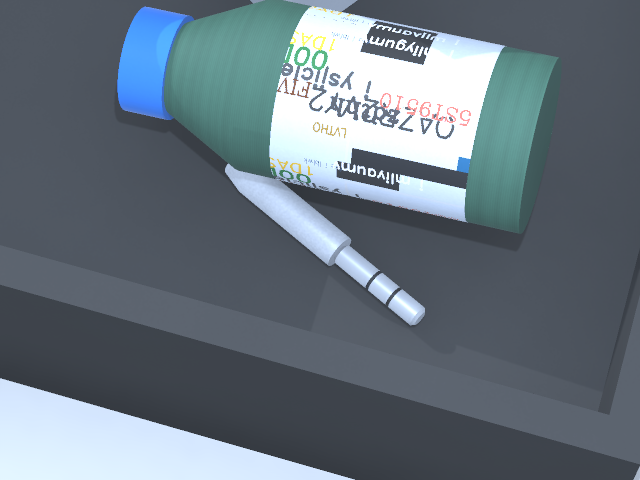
Query: The spot at pixel (518, 305) farther than the spot at pixel (618, 477) by (cm)? Leave out the unit.
Result: 8.1
Query: I want to know how far the bottle near (353, 105) is from the camera. [cm] Leave out the unit.
Result: 56.4
Query: distance camera the plug near (323, 239)
[cm] Leave out the unit.
Result: 59.6
Query: How much is the distance from the plug near (323, 239) to the bottle near (353, 105) (cm)? Leave out the unit.
Result: 4.8
Query: In this photo, does the spot at pixel (220, 411) lie less than 90cm from the point the shot was taken from? Answer yes or no.
Result: Yes.
Query: What distance is there between the spot at pixel (122, 171) and the spot at pixel (618, 477) (cm)? Leave out the unit.
Result: 18.0
Query: How far does the spot at pixel (42, 42) lie from the point of view of this shot (cm)? Leave out the unit.
Result: 63.2
Query: Along the viewing direction, how far away is the spot at pixel (122, 171) (cm)? Leave out the unit.
Result: 61.4
